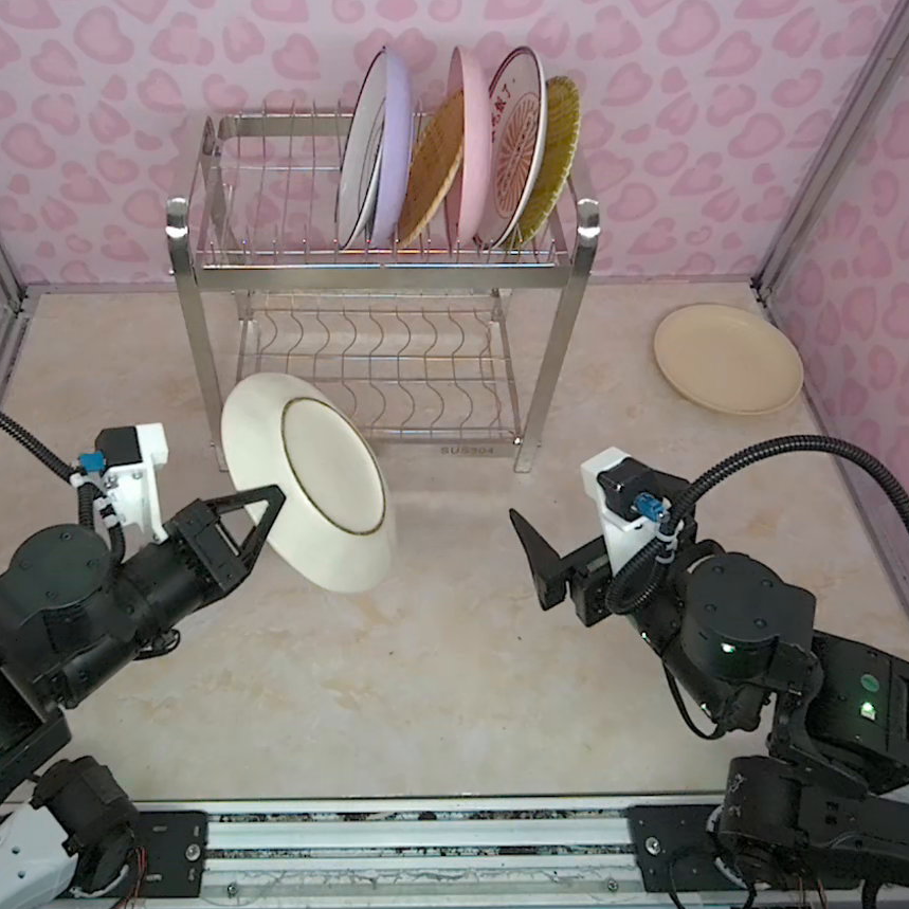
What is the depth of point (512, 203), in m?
0.724
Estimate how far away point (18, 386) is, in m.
1.123
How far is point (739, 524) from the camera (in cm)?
97.0
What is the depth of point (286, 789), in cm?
79.2
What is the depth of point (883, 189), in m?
1.019
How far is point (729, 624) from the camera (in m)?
0.462
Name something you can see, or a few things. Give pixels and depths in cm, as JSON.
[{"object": "pink bear plate", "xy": [462, 225], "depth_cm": 74.4}, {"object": "green rimmed woven bamboo plate", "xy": [556, 177], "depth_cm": 72.6}, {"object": "purple bear plate", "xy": [398, 117], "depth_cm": 69.8}, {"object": "white plate orange sunburst", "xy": [515, 103], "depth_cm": 82.3}, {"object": "cream round plate", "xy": [730, 361], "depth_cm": 116.5}]
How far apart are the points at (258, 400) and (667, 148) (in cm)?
72.7
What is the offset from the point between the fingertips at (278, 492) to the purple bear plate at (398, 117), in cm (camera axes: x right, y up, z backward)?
10.0, 31.9, -6.6
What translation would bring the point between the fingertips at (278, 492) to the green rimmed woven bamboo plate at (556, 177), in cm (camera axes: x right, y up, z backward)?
24.6, 27.3, -9.4
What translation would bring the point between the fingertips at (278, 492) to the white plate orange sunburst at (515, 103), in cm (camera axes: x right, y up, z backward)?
22.9, 37.1, -19.0
